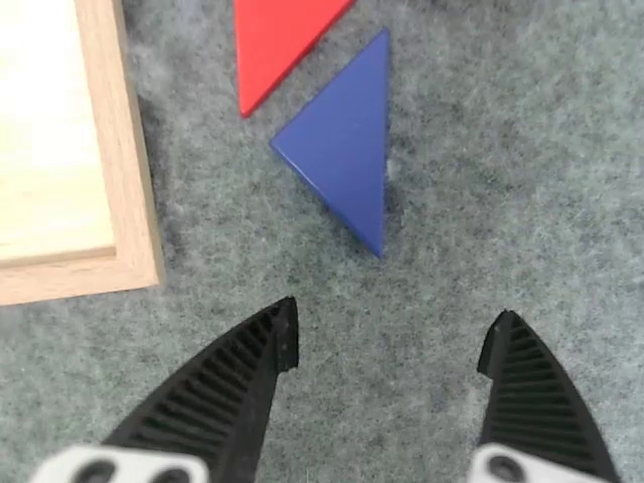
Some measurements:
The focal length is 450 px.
closer: the point at (127, 83) or the point at (405, 278):
the point at (127, 83)
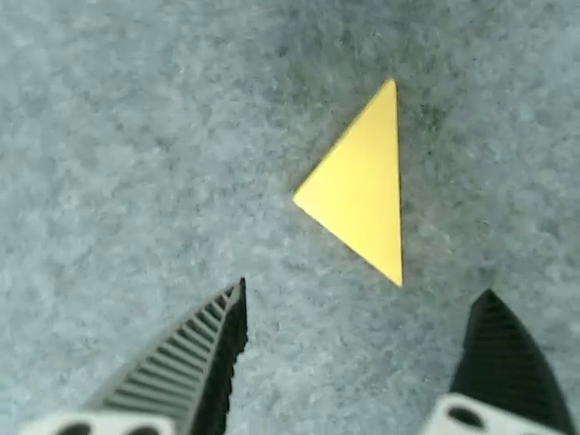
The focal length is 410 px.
closer: the point at (22, 362) or the point at (528, 122):
the point at (528, 122)
